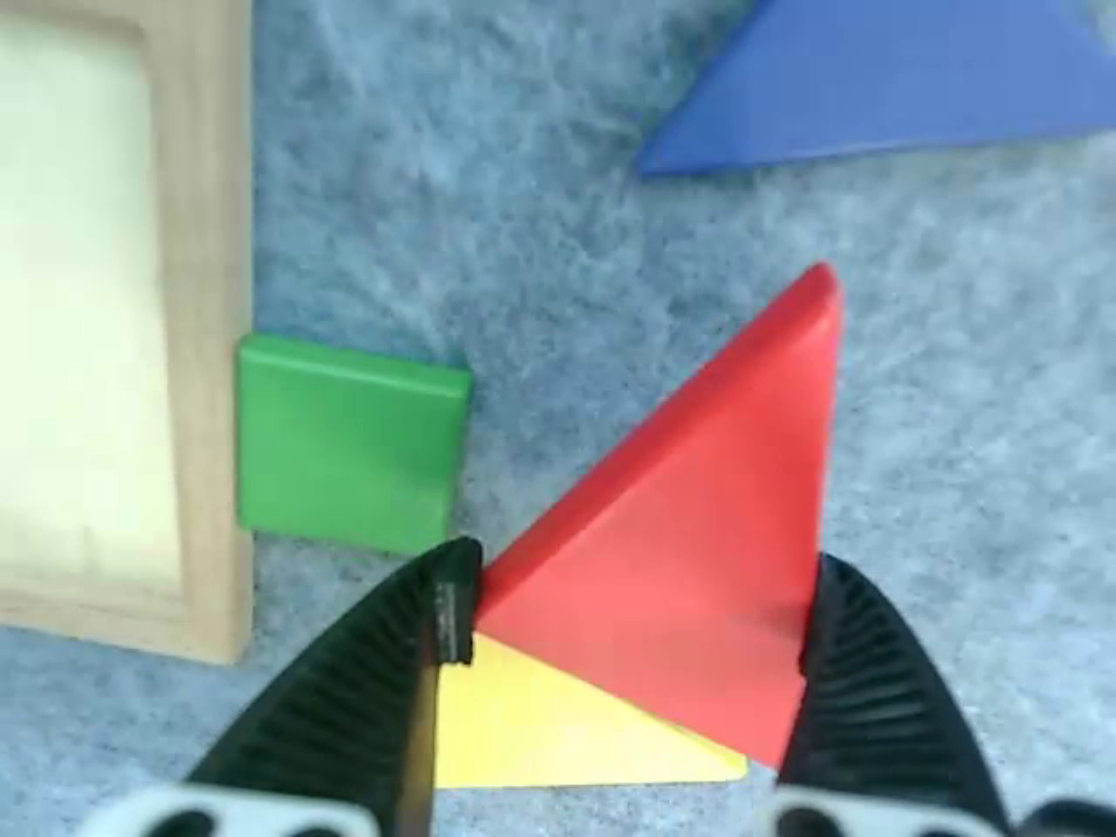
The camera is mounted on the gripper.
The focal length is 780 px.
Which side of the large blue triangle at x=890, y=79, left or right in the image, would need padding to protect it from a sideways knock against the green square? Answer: Left.
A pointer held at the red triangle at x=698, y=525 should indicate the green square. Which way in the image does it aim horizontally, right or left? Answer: Left.
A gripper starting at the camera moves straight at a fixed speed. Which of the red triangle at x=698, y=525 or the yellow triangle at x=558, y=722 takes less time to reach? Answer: The red triangle.
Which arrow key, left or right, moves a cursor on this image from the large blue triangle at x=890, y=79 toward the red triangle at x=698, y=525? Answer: Left.
